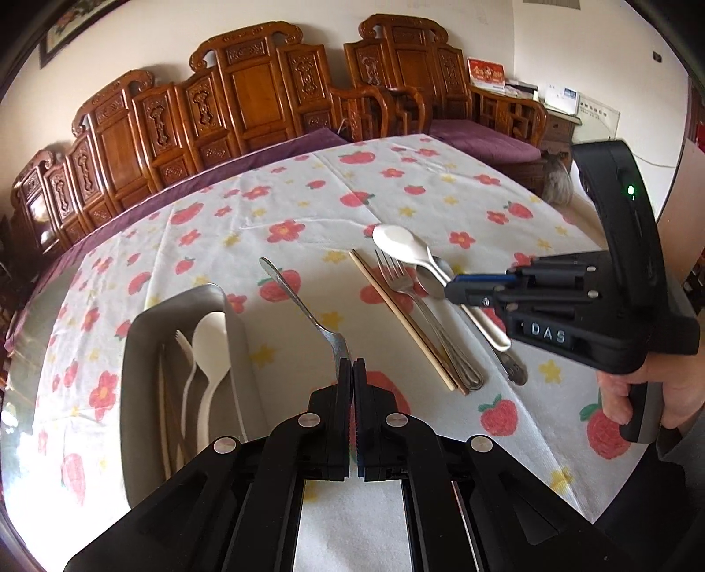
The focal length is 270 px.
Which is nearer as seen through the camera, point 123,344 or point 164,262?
point 123,344

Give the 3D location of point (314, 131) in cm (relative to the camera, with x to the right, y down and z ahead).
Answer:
(-17.7, -78.7, 108.4)

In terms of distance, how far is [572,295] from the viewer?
0.372 feet

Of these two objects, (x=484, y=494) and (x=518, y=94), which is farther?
(x=518, y=94)

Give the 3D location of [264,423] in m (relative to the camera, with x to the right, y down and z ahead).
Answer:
(-0.071, 0.100, 0.194)

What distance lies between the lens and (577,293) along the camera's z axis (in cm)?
11.2

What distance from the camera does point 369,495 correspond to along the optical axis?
159 mm

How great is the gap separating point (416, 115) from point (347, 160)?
0.502 metres

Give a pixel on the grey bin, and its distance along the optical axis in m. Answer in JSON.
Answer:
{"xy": [132, 374], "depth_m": 0.189}

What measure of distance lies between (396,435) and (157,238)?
55.6 centimetres

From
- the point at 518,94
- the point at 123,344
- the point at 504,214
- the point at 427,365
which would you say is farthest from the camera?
the point at 518,94

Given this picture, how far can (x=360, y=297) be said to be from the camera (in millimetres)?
280

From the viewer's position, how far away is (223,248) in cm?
36.5

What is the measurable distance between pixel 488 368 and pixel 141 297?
18.03 inches

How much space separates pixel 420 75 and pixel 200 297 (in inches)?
59.12

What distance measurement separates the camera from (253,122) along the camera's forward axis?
97.0cm

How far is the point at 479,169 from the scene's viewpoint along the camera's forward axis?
0.476m

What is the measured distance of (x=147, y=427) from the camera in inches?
6.95
